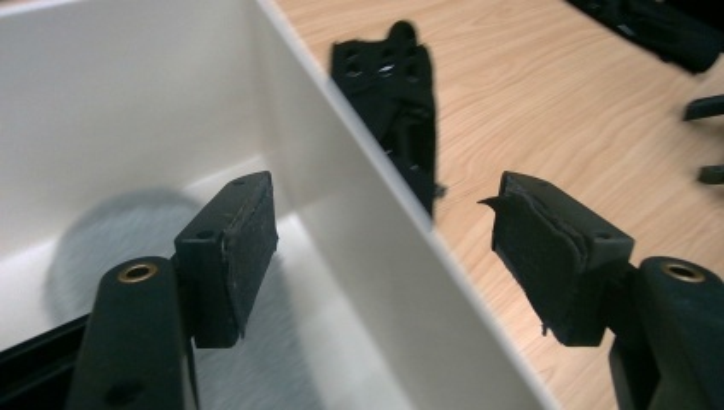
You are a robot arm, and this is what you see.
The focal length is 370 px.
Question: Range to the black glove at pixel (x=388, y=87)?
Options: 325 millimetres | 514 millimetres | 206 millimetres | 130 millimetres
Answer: 325 millimetres

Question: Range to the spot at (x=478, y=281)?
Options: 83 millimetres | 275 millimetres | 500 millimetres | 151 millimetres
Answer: 275 millimetres

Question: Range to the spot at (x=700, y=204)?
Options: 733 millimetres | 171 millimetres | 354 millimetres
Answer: 354 millimetres

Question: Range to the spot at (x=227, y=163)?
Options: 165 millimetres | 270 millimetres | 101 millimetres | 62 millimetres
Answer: 270 millimetres

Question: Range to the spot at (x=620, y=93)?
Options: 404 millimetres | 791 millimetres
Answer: 404 millimetres

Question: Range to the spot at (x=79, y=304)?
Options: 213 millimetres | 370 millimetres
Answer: 213 millimetres

